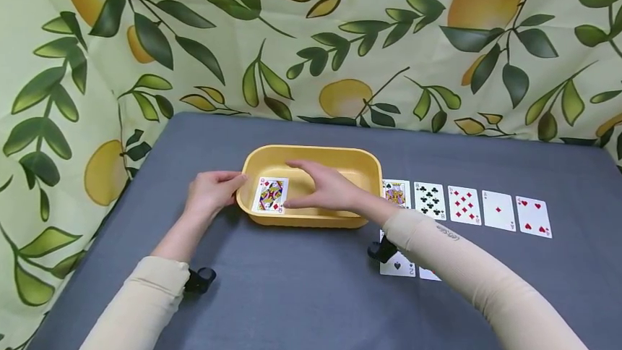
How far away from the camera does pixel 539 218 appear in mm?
599

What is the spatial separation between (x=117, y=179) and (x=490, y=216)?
26.26 inches

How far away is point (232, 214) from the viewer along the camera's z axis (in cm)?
62.1

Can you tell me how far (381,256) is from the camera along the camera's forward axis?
490 millimetres

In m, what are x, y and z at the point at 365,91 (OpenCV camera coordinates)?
(0.109, -0.186, 0.655)

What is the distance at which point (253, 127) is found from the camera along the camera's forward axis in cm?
76.3

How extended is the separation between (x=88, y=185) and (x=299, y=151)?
0.35 metres

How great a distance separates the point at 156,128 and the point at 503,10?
675 millimetres

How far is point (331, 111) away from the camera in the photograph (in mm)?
718

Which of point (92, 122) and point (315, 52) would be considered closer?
point (92, 122)

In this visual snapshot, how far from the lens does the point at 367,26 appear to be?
0.52 m

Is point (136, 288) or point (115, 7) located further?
point (115, 7)

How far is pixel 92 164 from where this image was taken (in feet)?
1.74

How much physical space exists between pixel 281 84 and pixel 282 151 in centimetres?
15.2

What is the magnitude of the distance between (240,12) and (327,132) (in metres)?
0.33

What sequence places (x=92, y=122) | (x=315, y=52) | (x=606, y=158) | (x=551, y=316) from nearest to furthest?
(x=551, y=316)
(x=92, y=122)
(x=315, y=52)
(x=606, y=158)

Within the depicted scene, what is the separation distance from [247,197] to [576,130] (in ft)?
2.26

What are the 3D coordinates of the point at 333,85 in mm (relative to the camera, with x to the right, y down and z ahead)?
(45, -197, 650)

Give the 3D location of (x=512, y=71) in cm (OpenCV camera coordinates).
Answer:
(37.2, -21.1, 57.1)

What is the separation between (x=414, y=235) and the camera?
0.42 metres

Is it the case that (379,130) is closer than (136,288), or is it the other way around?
(136,288)

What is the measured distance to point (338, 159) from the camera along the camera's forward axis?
0.65 m

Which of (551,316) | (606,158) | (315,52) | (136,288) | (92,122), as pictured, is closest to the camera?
(551,316)
